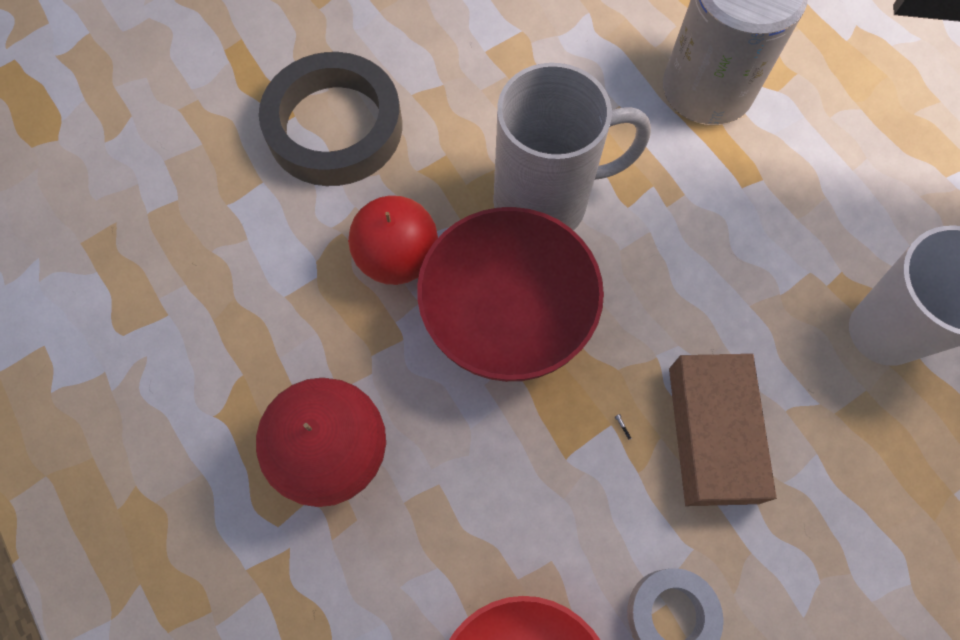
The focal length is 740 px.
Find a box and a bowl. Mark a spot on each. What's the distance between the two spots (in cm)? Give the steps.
Box: at (721, 430), depth ≈ 47.1 cm
Bowl: at (510, 293), depth ≈ 53.4 cm
Difference in the image plane ≈ 15.9 cm
Depth difference = 53.4 - 47.1 = 6.3 cm
Total distance = √(difference in the image plane² + depth difference²) = √(15.9² + 6.3²) = 17.1 cm
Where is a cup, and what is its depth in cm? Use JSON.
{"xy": [898, 311], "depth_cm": 45.7}
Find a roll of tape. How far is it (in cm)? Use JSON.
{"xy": [686, 585], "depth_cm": 45.1}
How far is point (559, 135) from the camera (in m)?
0.537
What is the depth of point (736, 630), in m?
0.460
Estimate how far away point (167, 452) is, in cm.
49.7
